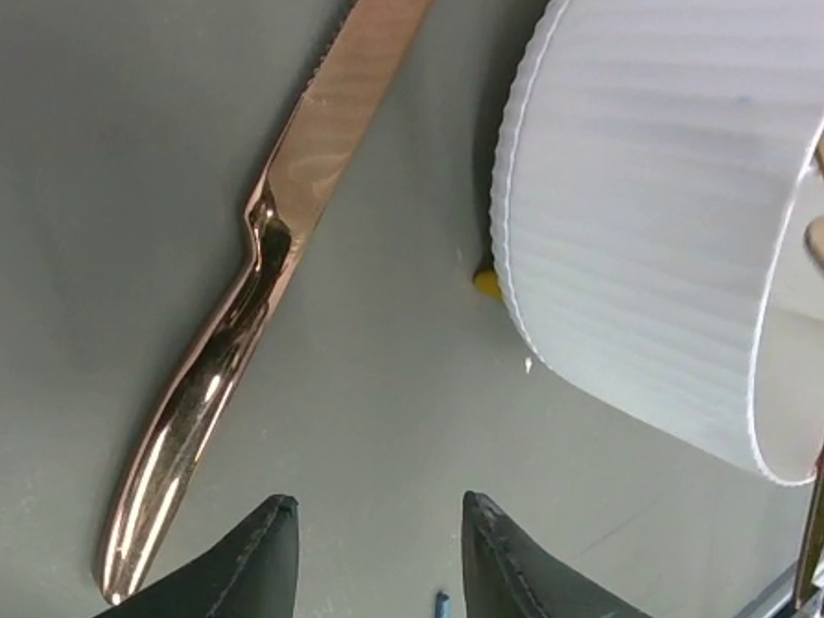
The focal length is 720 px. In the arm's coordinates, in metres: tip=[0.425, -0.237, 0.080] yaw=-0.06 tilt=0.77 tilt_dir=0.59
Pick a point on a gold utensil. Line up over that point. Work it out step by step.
Gold utensil: at (336, 107)
Going straight down, the gripper lands at: (241, 414)
Offset right in the image ≈ 0.029 m
Offset up in the image ≈ 0.076 m
Image right, in the arm's axes = (cos(yaw), sin(yaw)) = (cos(-0.06), sin(-0.06)) = (0.998, -0.060)
Image up, in the arm's axes = (-sin(yaw), cos(yaw)) = (0.060, 0.998)
Move = offset right * image right + offset up * image up = 0.029 * (0.998, -0.060) + 0.076 * (0.060, 0.998) = (0.034, 0.074) m
Target = tip + move = (0.425, -0.237) + (0.034, 0.074) = (0.459, -0.163) m
Length of the move = sqrt(0.034^2 + 0.074^2) = 0.081 m
Already lined up (within 0.02 m)? 0.081 >= 0.02, so no
